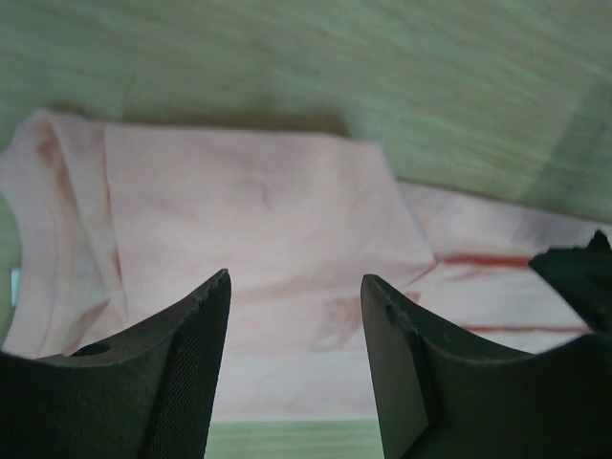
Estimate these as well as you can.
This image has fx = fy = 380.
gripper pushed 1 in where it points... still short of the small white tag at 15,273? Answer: Yes.
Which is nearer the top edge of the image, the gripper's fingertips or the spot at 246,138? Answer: The spot at 246,138.
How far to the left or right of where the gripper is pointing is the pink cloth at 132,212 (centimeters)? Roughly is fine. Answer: Left 9 cm.
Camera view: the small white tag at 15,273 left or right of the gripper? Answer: Left.
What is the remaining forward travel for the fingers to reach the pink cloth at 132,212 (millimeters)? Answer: 53 mm.
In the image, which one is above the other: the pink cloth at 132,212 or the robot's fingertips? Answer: The pink cloth at 132,212.
